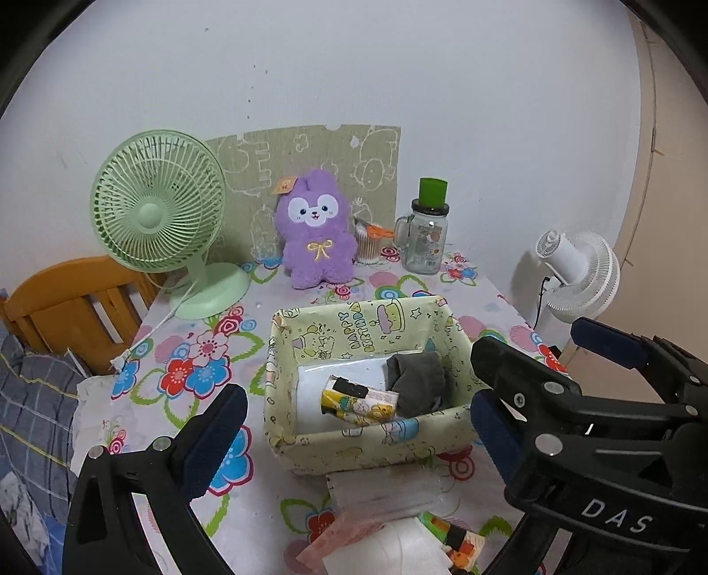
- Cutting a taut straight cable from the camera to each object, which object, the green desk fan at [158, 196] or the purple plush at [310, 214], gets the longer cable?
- The purple plush.
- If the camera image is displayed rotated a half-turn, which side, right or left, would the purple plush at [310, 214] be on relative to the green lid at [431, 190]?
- Right.
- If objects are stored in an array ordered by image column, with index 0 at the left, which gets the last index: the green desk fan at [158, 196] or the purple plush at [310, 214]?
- The purple plush.
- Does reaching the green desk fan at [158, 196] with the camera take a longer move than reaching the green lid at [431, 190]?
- No.
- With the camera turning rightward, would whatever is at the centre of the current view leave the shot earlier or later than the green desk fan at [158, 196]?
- Later.
